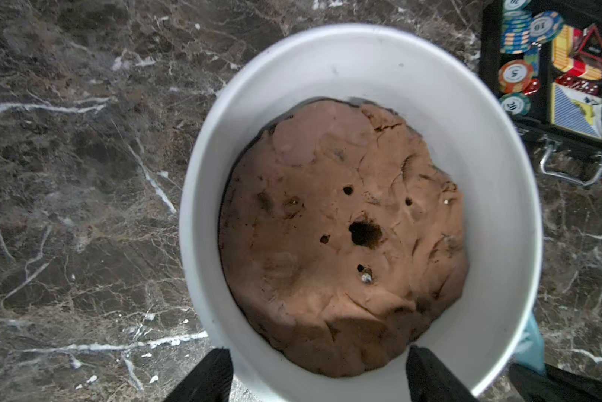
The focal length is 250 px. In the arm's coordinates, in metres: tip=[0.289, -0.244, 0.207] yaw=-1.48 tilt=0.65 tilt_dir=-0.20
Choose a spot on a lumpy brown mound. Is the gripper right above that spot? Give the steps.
Lumpy brown mound: at (339, 232)
Going straight down, the gripper lands at: (298, 320)
Gap right in the image ≈ 0.026 m
Gap up in the image ≈ 0.051 m
Image right, in the arm's axes = (cos(yaw), sin(yaw)) = (cos(-1.48), sin(-1.48)) = (0.091, -0.996)
Image up, in the arm's axes = (-sin(yaw), cos(yaw)) = (0.996, 0.091)
Move = gap right × image right + gap up × image up = 0.026 × (0.091, -0.996) + 0.051 × (0.996, 0.091) = (0.053, -0.021) m
New position = tip + move = (0.289, -0.244) + (0.053, -0.021) = (0.342, -0.265) m
Distance to move = √(0.053² + (-0.021)²) = 0.057 m
Lined up (within 0.02 m)? 0.057 ≥ 0.02, so no
